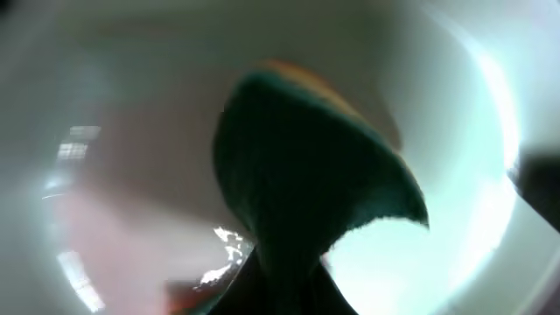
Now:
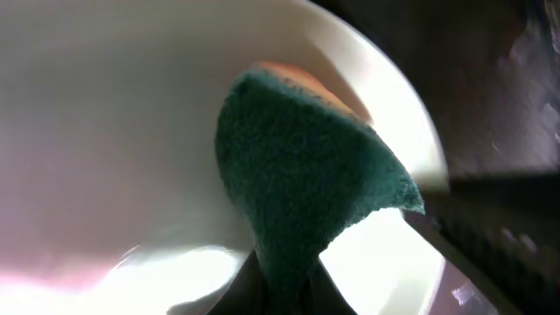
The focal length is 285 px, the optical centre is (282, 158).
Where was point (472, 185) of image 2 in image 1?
moved
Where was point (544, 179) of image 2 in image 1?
moved
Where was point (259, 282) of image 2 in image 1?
on the gripper
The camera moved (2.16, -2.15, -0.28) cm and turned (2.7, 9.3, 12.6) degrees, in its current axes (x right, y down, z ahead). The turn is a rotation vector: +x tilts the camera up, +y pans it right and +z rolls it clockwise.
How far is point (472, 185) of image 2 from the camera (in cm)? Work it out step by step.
Match in image 1: it moved, so can't triangulate
Depth ≈ 9.4 cm
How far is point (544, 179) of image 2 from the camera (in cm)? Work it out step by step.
Match in image 1: it moved, so can't triangulate
Depth ≈ 7.8 cm
